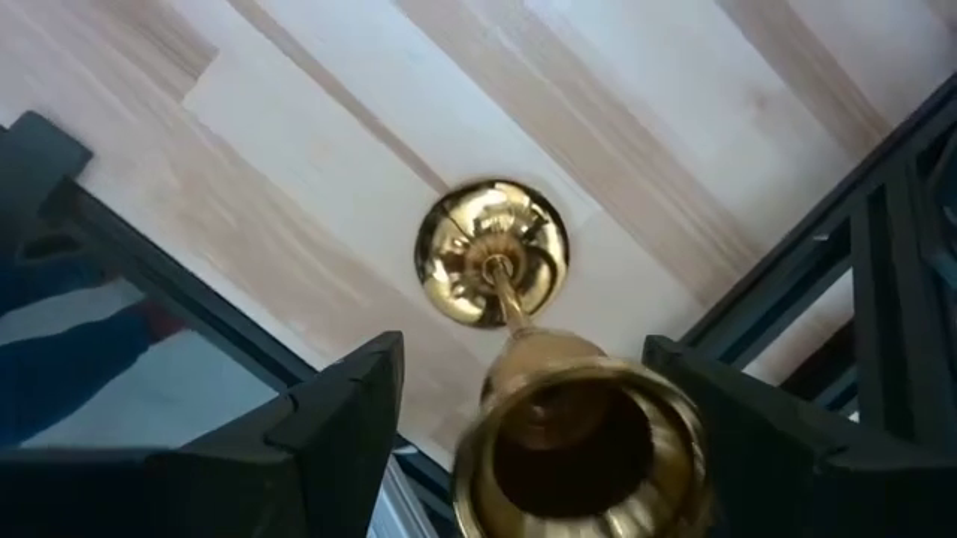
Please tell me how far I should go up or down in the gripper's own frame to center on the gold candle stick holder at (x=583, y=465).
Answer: 0.002 meters down
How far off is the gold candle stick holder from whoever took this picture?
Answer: 0.079 meters
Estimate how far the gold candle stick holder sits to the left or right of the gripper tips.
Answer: 0.007 meters right
